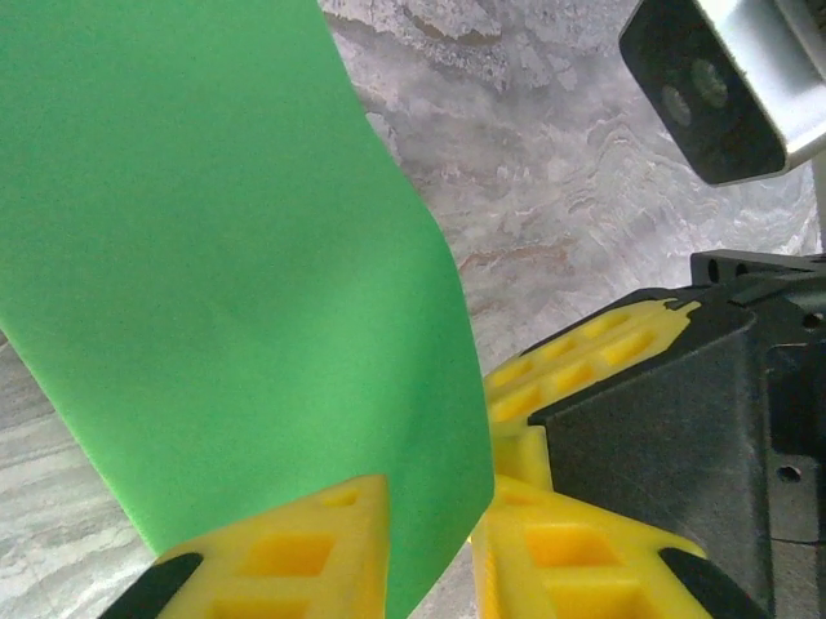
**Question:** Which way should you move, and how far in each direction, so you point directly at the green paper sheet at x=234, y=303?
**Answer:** left: 0.044 m and up: 0.023 m

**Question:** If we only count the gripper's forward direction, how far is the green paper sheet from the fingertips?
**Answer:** 0.037 m

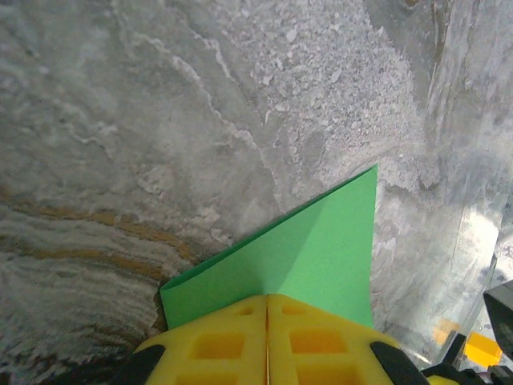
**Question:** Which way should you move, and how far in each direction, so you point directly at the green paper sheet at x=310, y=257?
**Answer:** right: 0.015 m and up: 0.007 m

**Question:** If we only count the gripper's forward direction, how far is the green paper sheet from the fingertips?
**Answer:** 0.018 m

